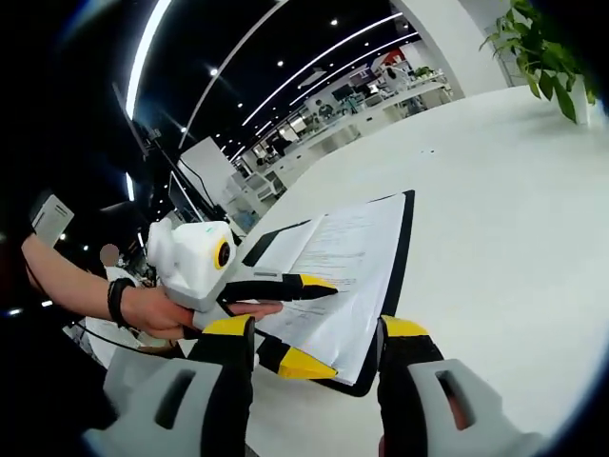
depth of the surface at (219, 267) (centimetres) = 16.1
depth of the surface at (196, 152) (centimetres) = 401.2
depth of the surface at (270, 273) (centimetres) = 23.1
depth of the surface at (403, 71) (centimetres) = 291.9
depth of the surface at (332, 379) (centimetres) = 15.5
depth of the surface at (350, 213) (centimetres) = 38.1
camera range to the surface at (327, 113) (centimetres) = 496.1
